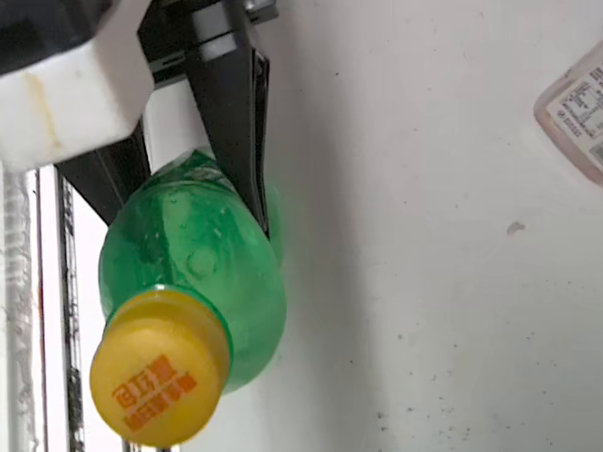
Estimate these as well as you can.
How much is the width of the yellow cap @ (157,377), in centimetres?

Around 2.8 centimetres.

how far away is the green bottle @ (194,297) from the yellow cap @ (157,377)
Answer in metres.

Around 0.021 metres.

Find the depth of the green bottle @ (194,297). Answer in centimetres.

Around 14.5 centimetres.

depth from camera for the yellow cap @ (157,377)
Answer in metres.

Around 0.131 metres.

